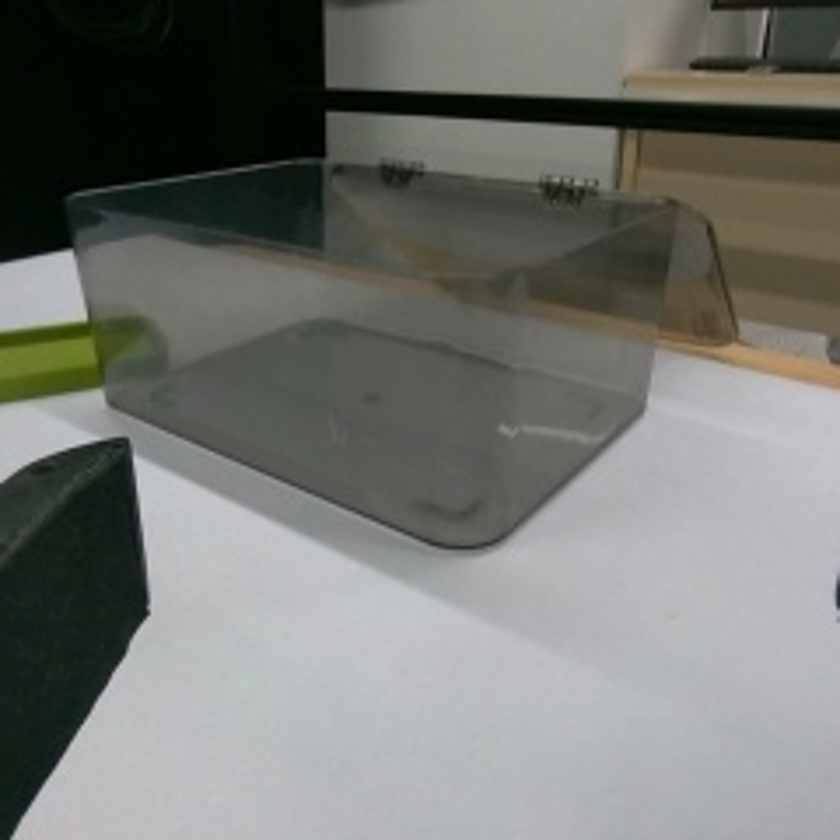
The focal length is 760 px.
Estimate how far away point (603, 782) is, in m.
0.179
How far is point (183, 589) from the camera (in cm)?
24.3
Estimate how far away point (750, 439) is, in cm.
33.9
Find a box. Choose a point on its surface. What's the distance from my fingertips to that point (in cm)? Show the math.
Where the fingertips would meet: at (482, 463), depth: about 11.2 cm
Box: at (400, 316), depth: about 23.6 cm
Forward = object depth - fingertip depth = 23.6 - 11.2 = 12.4 cm
Right of the fingertips: about -1.5 cm
Down from the fingertips: about -3.8 cm
Straight-line distance = sqrt(forward^2 + right^2 + down^2) = sqrt(12.4^2 + (-1.5)^2 + (-3.8)^2) = 13.1 cm
